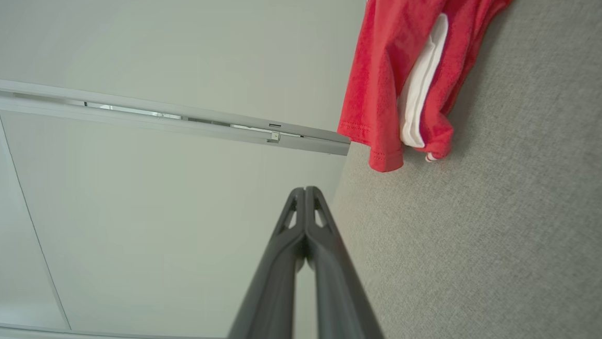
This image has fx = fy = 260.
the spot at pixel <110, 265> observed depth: 85 cm
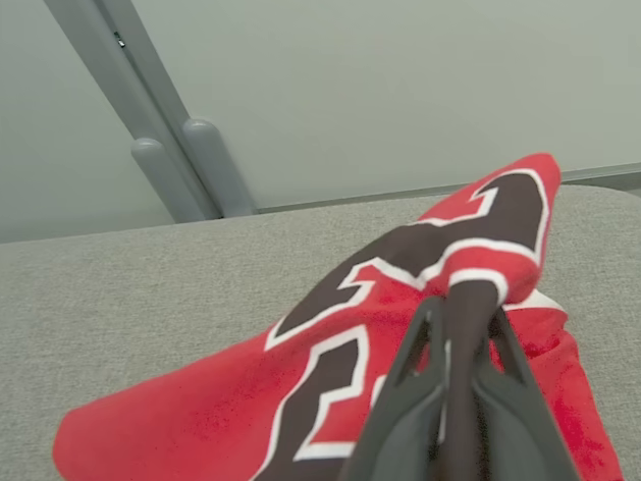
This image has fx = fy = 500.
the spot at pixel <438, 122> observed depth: 62 cm
